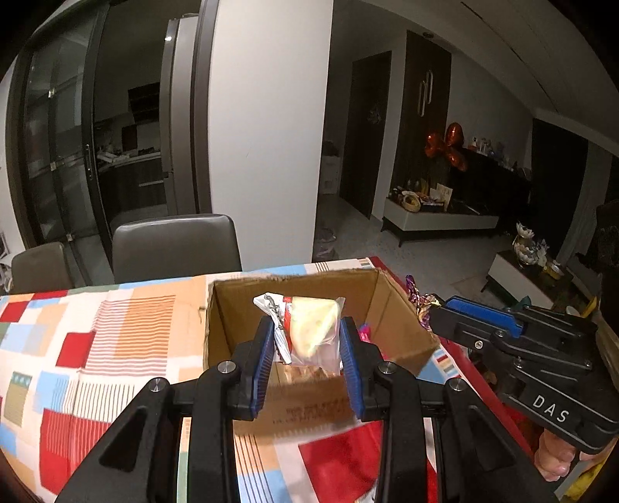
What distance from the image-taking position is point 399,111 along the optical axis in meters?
1.895

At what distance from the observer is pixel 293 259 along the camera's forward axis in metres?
1.534

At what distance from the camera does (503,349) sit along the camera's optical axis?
79mm

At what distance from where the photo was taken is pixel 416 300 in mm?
141

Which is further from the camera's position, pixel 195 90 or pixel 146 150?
pixel 146 150

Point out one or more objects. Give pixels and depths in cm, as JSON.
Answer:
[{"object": "pale yellow snack", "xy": [309, 325], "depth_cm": 11.7}, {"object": "cardboard box", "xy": [231, 332], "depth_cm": 32.4}]

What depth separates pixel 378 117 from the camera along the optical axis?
2264 millimetres

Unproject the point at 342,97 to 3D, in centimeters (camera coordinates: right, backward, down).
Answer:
(51.7, -279.0, -237.6)

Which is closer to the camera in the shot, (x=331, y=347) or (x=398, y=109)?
(x=331, y=347)

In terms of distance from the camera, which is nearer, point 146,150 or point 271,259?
point 271,259

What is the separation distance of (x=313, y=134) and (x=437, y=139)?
5.554ft

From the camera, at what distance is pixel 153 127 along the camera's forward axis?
96.72 inches

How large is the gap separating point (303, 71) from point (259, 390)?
1.304 metres

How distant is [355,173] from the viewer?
9.780 feet

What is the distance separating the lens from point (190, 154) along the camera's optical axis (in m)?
1.058

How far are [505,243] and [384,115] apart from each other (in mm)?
2692

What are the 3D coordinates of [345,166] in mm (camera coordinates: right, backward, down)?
(560, -3214, -1398)

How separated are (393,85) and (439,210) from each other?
1442 millimetres
